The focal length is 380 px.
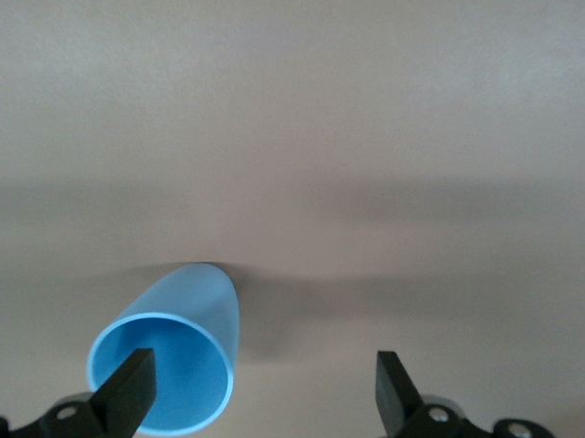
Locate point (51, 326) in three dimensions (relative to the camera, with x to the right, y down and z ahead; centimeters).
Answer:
(-20.2, 9.1, 31.3)

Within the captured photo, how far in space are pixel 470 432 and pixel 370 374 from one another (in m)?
0.240

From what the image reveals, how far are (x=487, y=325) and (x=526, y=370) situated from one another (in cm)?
6.2

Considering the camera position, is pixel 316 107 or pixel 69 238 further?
pixel 69 238

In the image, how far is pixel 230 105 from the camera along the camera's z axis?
0.876 feet

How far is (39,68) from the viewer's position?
0.851 feet

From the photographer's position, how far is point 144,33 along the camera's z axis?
254mm

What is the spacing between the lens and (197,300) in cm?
22.7

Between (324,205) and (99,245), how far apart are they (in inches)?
7.02

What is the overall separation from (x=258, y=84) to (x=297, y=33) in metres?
0.042

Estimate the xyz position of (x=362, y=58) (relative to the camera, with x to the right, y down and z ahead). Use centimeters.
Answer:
(4.9, -11.1, 25.9)

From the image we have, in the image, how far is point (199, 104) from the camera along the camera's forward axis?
0.267 metres

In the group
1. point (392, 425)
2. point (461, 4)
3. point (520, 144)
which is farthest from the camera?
point (520, 144)

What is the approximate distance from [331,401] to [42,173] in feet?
0.995

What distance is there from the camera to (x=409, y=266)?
301 mm

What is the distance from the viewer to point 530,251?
0.978ft

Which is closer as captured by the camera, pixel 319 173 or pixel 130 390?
pixel 130 390

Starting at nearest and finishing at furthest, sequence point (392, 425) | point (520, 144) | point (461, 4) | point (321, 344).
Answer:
1. point (392, 425)
2. point (461, 4)
3. point (520, 144)
4. point (321, 344)

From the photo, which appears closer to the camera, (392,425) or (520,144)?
(392,425)

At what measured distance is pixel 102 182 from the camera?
0.281m

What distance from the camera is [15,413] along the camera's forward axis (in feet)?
1.103

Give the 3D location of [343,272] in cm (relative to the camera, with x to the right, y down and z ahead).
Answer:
(4.1, 4.3, 30.2)

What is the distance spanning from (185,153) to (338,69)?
125mm
